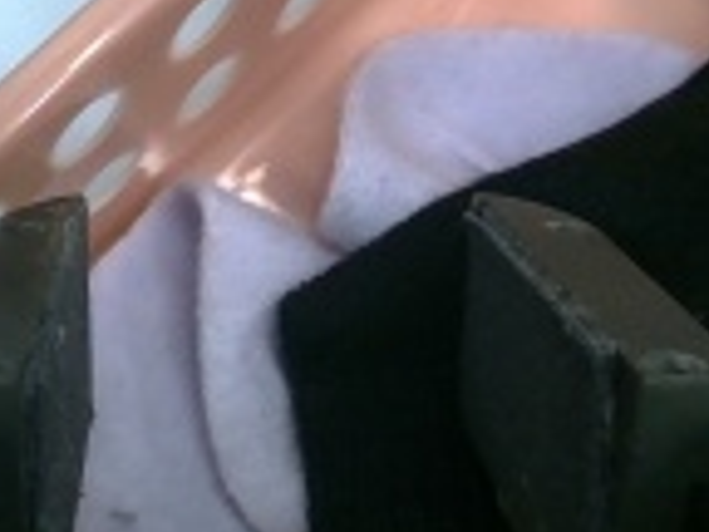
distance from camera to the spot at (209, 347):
9.9 centimetres.
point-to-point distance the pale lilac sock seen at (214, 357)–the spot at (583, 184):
3.9 centimetres.
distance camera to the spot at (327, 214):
11.5 centimetres.
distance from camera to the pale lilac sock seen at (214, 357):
9.9 centimetres.
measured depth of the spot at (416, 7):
13.7 centimetres.
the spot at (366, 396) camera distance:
10.1 centimetres.
